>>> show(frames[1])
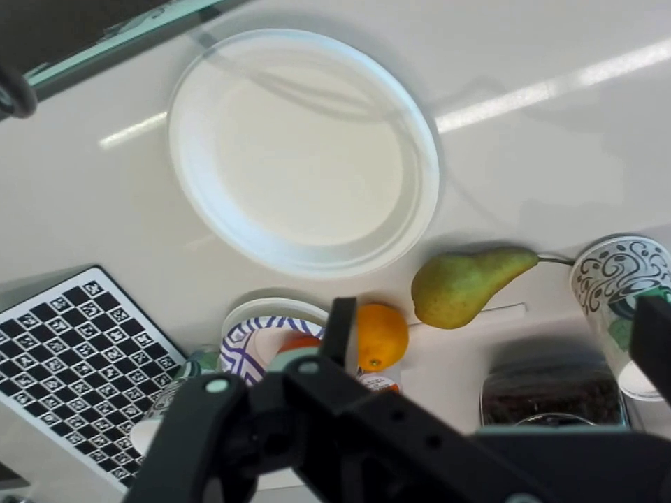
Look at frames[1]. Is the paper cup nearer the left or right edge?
right
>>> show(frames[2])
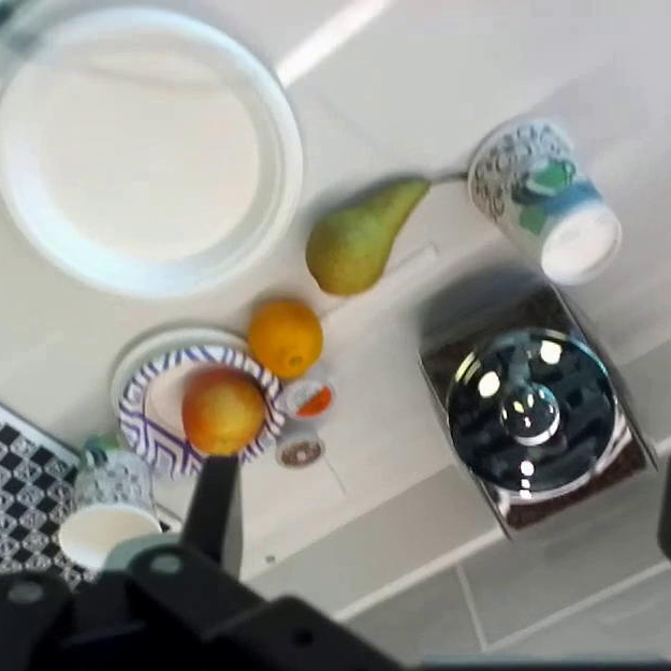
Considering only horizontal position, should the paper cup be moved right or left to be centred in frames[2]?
left
